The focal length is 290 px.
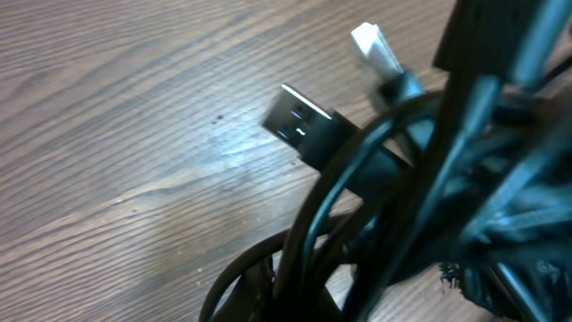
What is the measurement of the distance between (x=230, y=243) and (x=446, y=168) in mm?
215

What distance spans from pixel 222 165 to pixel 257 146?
3.6cm

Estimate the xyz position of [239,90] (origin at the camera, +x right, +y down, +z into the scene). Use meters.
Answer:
(-0.044, -0.065, 0.270)

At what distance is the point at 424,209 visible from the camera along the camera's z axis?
7.1cm

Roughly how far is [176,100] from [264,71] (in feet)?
0.279

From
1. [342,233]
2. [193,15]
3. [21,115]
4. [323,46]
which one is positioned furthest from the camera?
[323,46]

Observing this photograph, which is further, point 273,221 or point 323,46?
point 323,46

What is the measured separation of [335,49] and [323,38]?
16 millimetres

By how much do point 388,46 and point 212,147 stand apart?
213 mm

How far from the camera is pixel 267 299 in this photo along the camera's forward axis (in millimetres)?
70

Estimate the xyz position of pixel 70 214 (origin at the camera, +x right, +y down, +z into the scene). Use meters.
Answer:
(-0.172, 0.042, 0.228)

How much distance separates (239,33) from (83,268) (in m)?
0.242

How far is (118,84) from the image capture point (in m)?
0.248

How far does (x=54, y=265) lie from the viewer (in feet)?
0.726

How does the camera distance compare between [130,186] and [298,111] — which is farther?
[130,186]

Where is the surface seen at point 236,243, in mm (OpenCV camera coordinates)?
(-44, 71, 252)

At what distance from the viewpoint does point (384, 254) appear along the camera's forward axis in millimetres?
75

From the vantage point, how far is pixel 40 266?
0.720ft

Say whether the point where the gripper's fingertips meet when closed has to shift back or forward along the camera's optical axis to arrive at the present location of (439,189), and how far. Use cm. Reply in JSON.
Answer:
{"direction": "back", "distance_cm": 2.6}

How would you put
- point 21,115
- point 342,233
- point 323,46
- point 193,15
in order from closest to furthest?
point 342,233
point 21,115
point 193,15
point 323,46

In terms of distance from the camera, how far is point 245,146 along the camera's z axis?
265mm

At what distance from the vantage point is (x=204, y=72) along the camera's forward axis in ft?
0.869

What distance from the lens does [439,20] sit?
332 mm

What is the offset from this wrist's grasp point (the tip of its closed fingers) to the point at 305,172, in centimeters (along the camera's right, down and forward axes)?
(1.8, -2.4, 17.9)

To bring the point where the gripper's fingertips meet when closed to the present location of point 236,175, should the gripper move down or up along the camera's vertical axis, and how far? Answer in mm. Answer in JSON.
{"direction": "up", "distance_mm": 21}

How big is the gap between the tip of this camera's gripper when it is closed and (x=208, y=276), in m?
0.174
